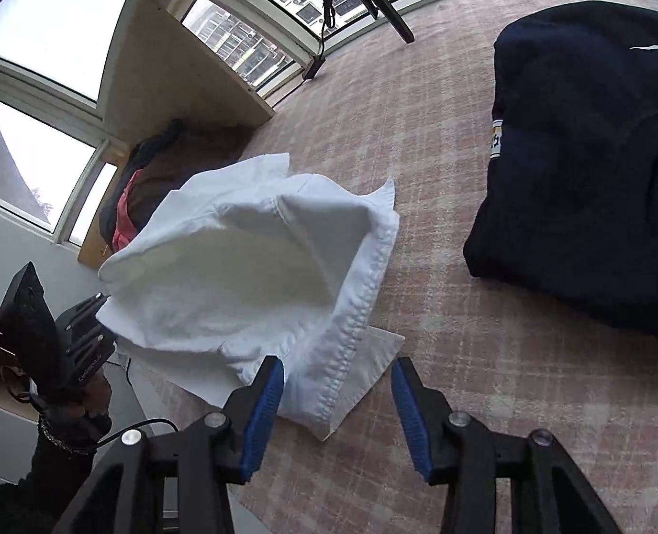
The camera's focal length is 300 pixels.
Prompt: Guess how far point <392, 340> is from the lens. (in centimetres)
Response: 16.5 centimetres.

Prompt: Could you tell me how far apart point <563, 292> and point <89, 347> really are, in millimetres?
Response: 317 millimetres.

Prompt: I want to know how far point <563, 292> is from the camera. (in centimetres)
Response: 8.3 centimetres.

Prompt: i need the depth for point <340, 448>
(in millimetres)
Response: 157 millimetres.

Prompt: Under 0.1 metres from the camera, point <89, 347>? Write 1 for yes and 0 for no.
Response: 0

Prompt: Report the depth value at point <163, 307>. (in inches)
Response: 7.7 inches.

